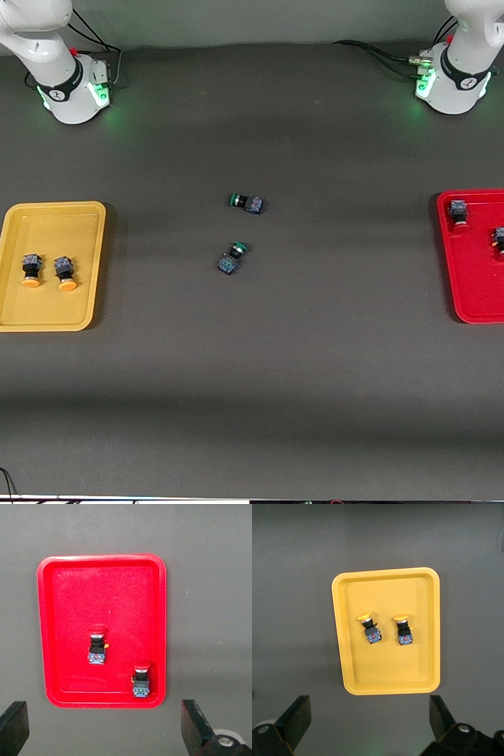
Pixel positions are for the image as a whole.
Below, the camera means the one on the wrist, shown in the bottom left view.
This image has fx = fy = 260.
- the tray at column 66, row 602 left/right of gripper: Left
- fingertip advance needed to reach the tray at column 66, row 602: 42.0 cm
